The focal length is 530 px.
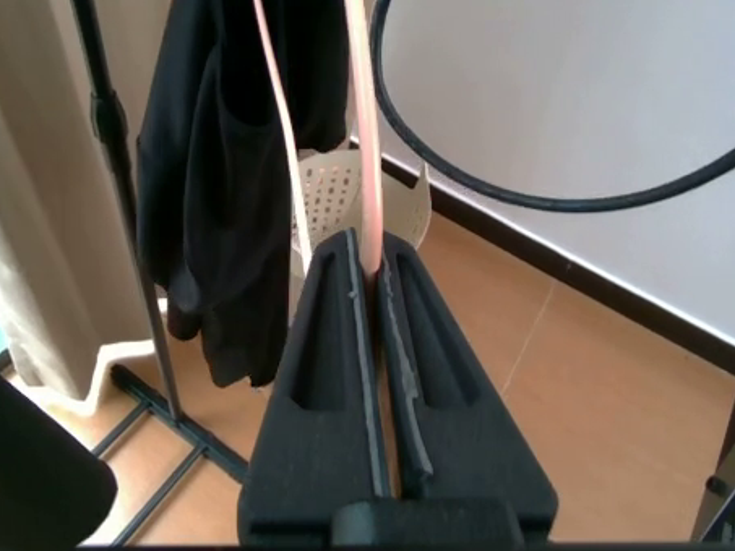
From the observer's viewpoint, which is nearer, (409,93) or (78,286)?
(78,286)

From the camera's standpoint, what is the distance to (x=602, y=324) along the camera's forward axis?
1.508 meters

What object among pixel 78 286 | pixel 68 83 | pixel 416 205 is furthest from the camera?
pixel 416 205

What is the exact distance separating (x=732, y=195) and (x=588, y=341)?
0.479 metres

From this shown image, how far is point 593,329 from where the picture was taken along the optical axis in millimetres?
1495

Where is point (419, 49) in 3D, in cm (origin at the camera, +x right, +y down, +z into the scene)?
(13.5, -60.3, 141.7)

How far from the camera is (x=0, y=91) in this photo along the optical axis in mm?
636

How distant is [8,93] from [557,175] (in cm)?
124.2

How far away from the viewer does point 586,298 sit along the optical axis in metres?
1.559

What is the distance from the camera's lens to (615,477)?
4.055ft

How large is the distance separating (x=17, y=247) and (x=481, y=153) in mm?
1181

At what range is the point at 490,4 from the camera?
4.120 ft

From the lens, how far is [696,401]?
1.397 m

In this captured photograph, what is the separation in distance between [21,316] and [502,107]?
1200 mm

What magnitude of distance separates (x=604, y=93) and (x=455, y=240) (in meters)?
0.568

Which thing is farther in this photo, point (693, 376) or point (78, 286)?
point (693, 376)

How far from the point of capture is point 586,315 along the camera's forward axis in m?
1.520

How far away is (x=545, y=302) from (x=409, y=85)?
28.48 inches

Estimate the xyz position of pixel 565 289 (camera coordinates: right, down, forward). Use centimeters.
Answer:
(56.5, 4.0, 157.0)

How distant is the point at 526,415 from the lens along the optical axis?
1295mm

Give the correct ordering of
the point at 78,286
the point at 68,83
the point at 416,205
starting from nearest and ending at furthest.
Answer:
the point at 68,83 < the point at 78,286 < the point at 416,205

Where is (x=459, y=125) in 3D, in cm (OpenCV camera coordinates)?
(25.5, -42.1, 150.3)

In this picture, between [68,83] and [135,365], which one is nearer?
[68,83]
